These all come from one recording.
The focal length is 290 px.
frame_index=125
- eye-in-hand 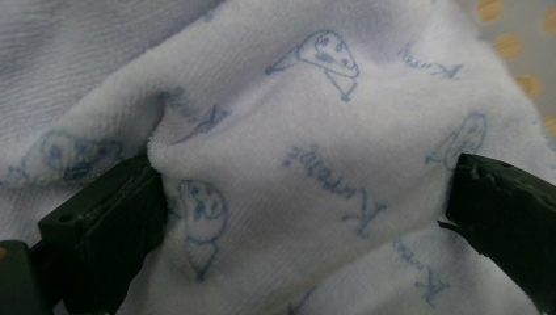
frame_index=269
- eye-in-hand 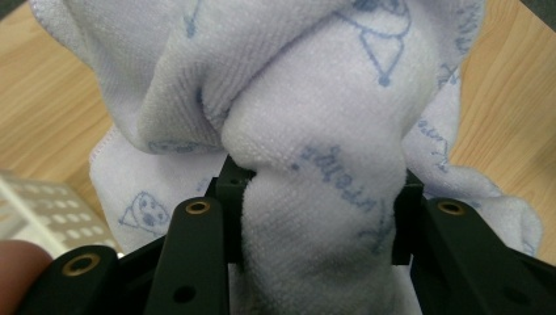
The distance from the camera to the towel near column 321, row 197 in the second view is 6.7 cm.
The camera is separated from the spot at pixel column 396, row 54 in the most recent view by 6.6 cm.
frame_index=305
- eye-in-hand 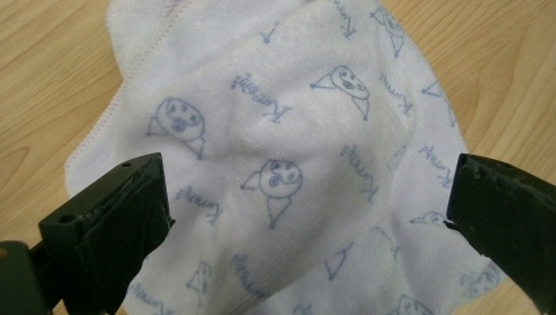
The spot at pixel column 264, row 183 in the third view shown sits 11.2 cm from the camera.
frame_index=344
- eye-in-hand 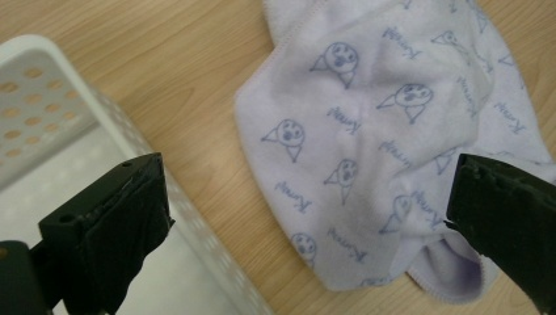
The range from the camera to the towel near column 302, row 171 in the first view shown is 7.5 cm.
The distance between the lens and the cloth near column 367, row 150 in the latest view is 16.5 cm.
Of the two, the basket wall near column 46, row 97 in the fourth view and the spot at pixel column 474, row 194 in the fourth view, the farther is the basket wall near column 46, row 97 in the fourth view.
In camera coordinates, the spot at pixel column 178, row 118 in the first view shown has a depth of 7.6 cm.
